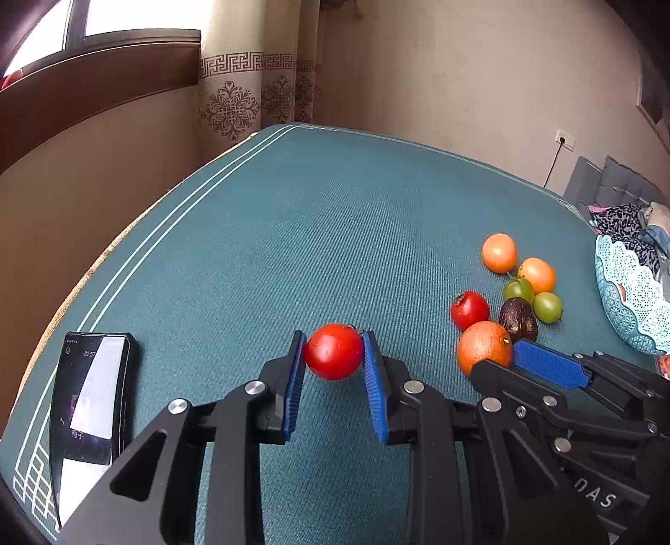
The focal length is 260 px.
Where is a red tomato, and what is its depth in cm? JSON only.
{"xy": [333, 352], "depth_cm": 11.0}
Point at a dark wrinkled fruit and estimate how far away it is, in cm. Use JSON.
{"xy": [517, 318], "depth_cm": 14.7}
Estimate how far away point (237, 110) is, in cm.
48.3
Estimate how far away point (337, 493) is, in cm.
9.3
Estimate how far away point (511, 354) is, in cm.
12.5
